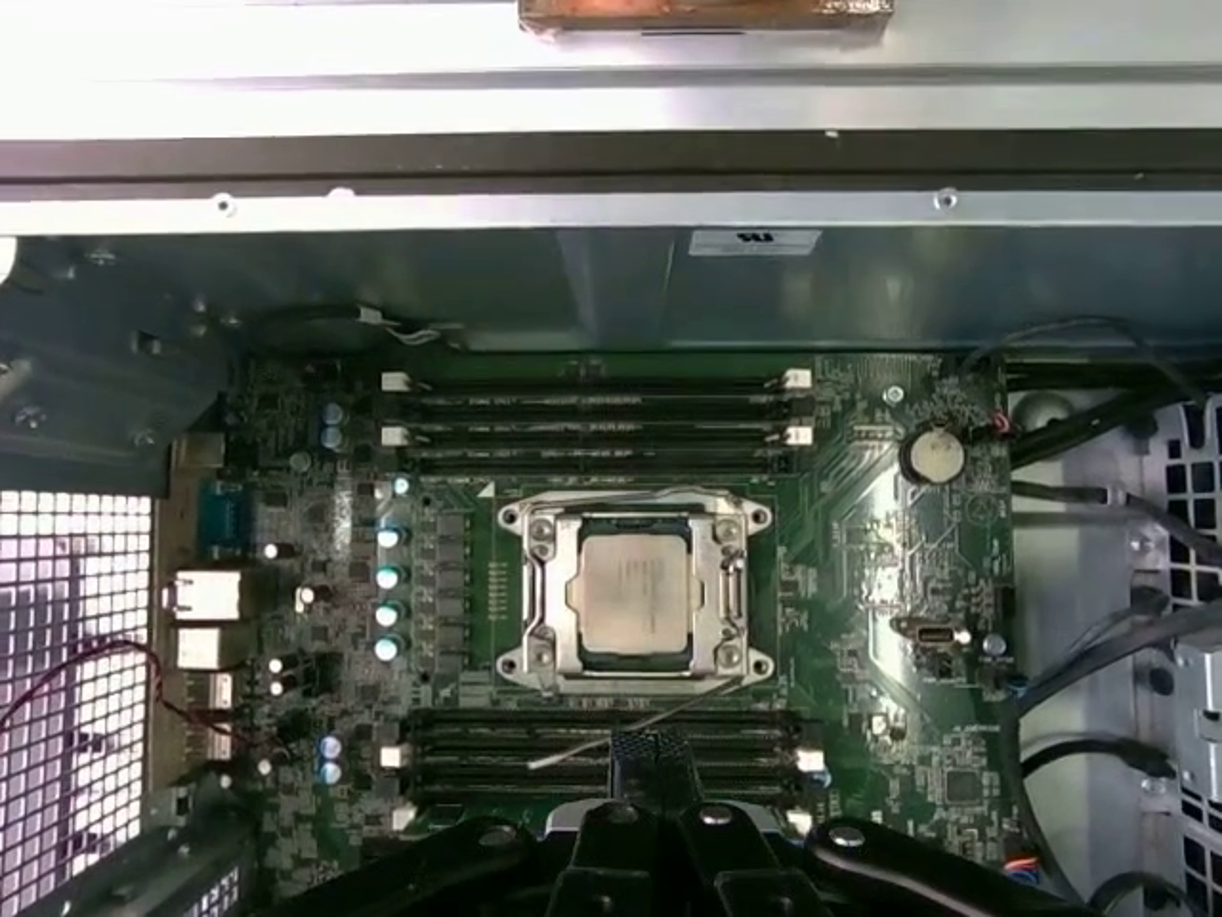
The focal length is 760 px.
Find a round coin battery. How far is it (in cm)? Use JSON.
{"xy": [934, 455], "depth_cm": 28.1}
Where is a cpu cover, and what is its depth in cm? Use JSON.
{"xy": [722, 593], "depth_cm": 27.8}
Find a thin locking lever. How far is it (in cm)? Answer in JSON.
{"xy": [592, 746], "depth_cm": 27.8}
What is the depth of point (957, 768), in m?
0.28
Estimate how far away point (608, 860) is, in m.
0.10
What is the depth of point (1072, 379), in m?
0.30
